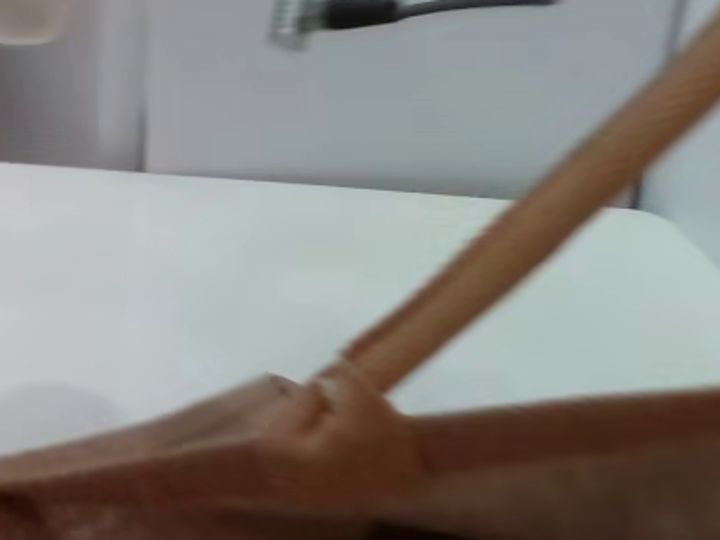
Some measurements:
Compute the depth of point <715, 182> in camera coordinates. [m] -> I'd estimate 0.793m.
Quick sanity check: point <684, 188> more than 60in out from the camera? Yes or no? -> no
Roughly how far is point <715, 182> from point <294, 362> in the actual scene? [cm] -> 39.4cm
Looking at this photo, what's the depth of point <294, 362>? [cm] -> 55.7cm, roughly.
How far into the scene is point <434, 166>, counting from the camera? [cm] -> 88.6cm.
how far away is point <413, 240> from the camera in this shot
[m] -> Close to 0.743m.
